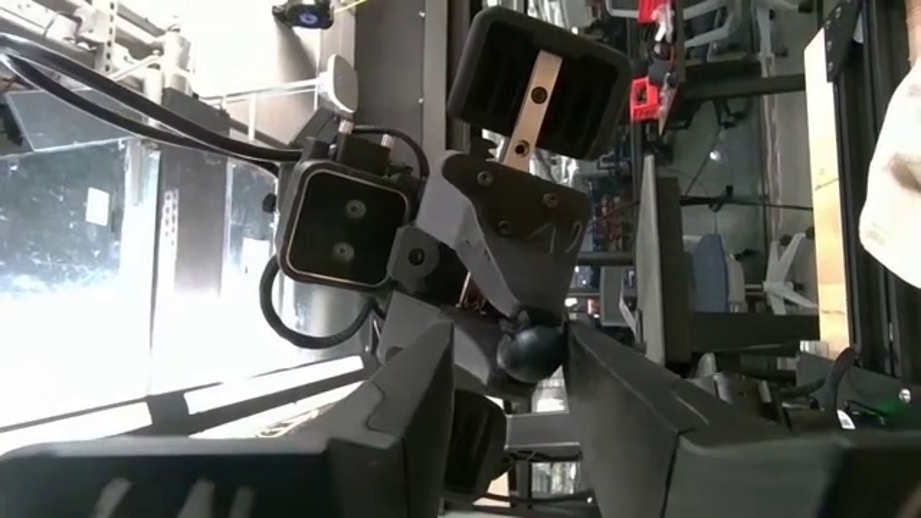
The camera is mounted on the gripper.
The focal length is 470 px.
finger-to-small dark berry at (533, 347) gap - 1 cm
